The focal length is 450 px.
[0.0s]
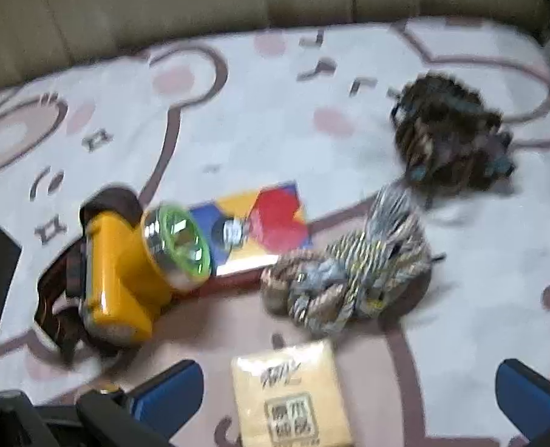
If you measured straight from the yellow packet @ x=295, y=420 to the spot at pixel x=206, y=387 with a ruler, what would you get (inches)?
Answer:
2.7 inches
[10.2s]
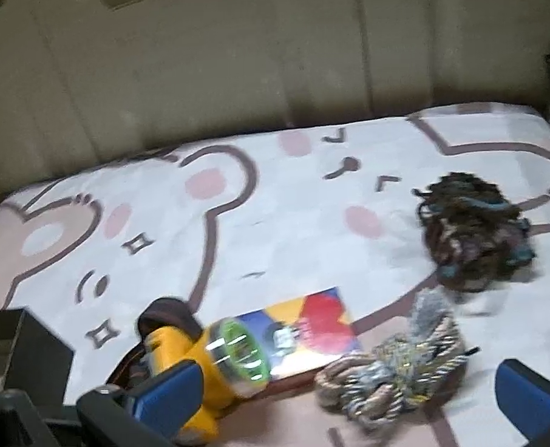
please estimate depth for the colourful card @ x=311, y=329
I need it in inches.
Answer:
12.0 inches
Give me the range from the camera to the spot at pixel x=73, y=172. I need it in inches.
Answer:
22.8 inches
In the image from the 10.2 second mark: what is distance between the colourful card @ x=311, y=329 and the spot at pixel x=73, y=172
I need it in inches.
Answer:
17.2 inches
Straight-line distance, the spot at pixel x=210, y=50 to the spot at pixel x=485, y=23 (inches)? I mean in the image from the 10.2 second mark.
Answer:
11.4 inches
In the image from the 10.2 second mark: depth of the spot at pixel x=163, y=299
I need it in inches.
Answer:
12.6 inches
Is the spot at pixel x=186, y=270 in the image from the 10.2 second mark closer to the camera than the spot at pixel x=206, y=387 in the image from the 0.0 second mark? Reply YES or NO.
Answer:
NO
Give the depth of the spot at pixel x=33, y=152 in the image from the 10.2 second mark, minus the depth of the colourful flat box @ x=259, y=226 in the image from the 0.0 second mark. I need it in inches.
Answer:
10.9 inches
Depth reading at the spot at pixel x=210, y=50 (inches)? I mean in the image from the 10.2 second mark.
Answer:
18.0 inches
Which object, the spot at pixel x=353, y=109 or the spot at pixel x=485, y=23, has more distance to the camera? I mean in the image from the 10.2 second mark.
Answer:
the spot at pixel x=353, y=109
